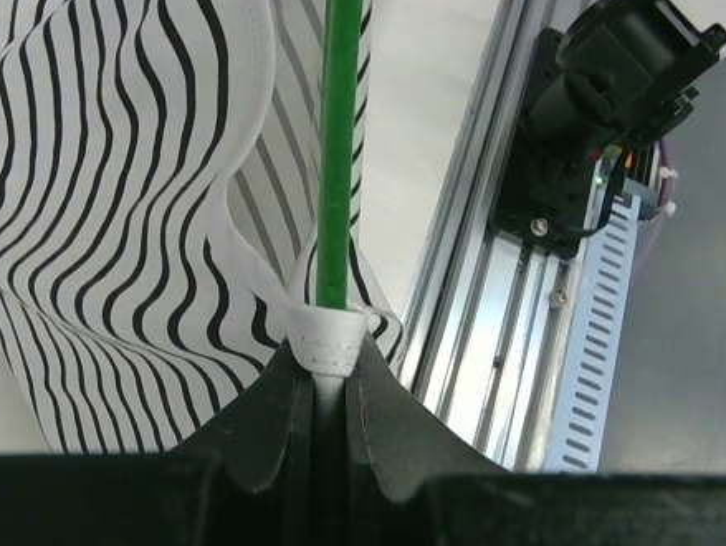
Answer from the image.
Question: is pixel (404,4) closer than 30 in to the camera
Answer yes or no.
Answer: Yes.

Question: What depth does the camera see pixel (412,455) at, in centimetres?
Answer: 8.0 cm from the camera.

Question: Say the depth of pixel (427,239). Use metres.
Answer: Roughly 0.460 m.

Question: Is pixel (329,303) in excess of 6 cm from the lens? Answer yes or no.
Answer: Yes.

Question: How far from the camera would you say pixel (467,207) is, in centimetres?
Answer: That's 48.0 cm.

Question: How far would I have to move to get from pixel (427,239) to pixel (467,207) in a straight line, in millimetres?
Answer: Somewhere around 44 mm.

